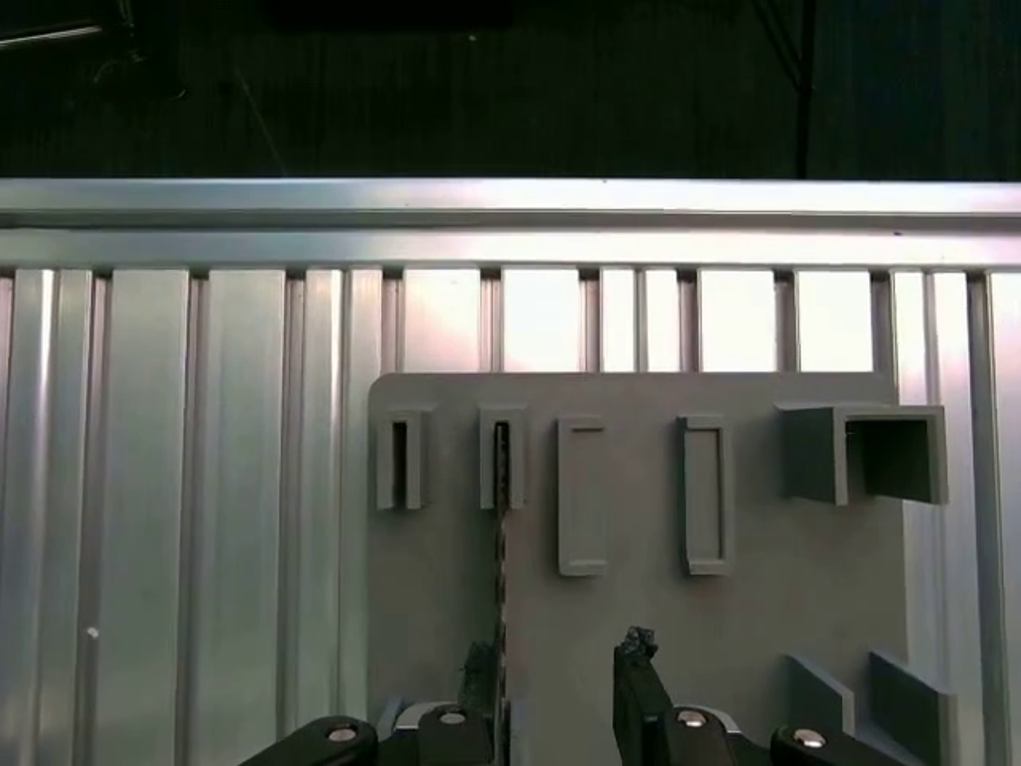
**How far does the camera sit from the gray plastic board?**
24.4 centimetres

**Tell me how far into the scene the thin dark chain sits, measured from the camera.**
22.7 centimetres

